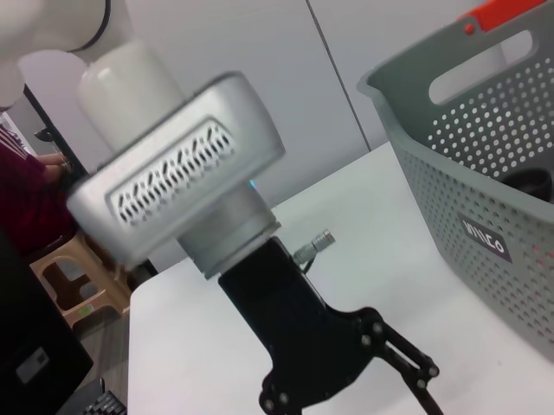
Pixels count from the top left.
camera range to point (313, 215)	70.7 centimeters
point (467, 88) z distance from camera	49.3 centimeters
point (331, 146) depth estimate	80.2 centimeters
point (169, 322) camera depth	64.6 centimeters
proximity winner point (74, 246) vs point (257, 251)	point (257, 251)
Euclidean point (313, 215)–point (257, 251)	41.1 centimeters
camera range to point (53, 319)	80.0 centimeters
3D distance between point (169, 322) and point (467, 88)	42.9 centimeters
